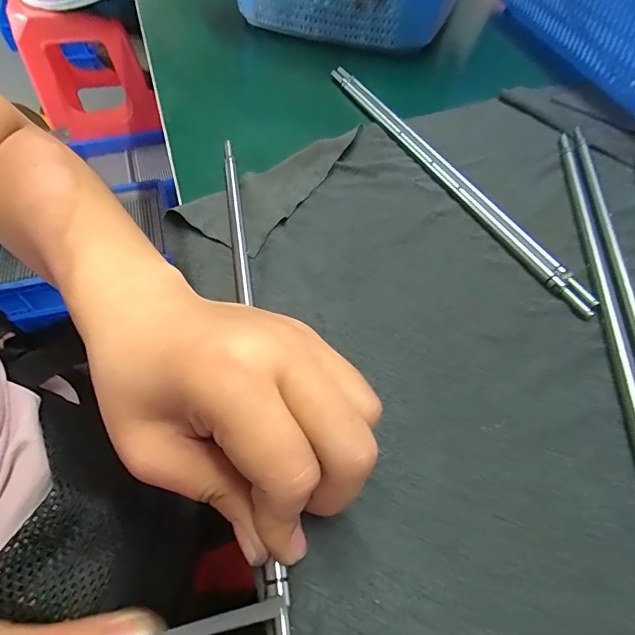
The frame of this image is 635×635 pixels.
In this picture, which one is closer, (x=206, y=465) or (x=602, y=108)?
(x=206, y=465)

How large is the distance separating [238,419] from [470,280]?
0.160 m

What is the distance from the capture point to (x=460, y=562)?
0.467ft

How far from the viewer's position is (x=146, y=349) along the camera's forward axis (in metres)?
0.133

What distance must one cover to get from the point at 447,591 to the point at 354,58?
0.428 m

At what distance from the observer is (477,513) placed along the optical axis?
0.498 feet

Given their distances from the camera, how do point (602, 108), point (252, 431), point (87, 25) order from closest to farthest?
1. point (252, 431)
2. point (602, 108)
3. point (87, 25)

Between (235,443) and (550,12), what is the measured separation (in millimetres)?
532

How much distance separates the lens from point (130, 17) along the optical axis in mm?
1009

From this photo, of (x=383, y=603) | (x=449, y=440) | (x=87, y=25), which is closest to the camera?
(x=383, y=603)

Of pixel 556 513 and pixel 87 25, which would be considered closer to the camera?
pixel 556 513

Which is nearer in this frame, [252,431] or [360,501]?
[252,431]

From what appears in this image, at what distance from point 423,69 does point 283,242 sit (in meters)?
0.269

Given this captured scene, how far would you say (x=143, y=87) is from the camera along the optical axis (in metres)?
1.177

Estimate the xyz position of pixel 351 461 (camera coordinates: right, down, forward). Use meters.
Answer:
(0.010, 0.042, 0.120)

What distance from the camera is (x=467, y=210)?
256 millimetres

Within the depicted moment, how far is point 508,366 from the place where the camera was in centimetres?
19.0

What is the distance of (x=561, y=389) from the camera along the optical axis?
0.599 ft

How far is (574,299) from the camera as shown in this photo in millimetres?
211

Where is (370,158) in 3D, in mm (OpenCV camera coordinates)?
(37, -112, 286)

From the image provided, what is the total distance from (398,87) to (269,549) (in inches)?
16.48

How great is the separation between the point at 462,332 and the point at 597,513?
0.089 metres

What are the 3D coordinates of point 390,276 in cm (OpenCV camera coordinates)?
(4.0, -2.2, 22.2)
